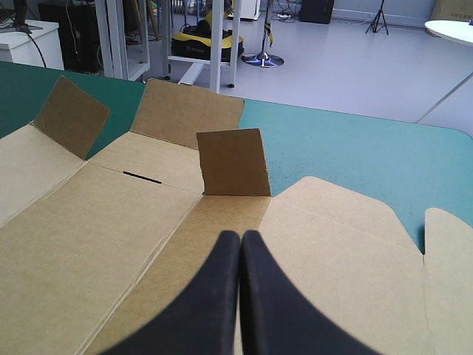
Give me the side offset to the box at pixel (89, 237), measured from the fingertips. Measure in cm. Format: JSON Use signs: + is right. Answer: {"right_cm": -16.2}
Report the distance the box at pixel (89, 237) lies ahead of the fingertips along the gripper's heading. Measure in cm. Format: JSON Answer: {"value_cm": 24.1}
